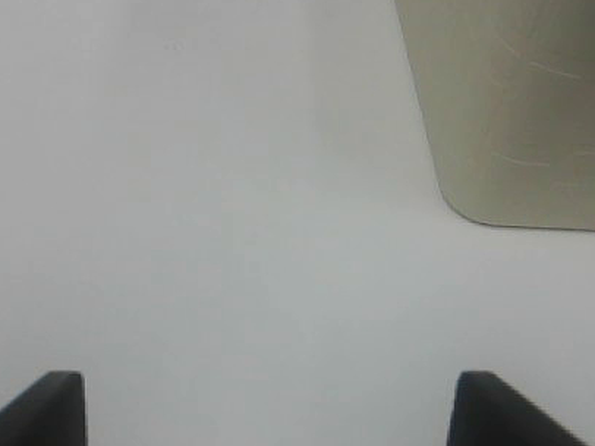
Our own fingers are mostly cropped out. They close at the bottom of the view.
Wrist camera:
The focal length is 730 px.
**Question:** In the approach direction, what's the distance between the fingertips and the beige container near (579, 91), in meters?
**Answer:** Still 0.294 meters.

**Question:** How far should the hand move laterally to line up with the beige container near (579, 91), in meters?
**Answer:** 0.174 meters right.

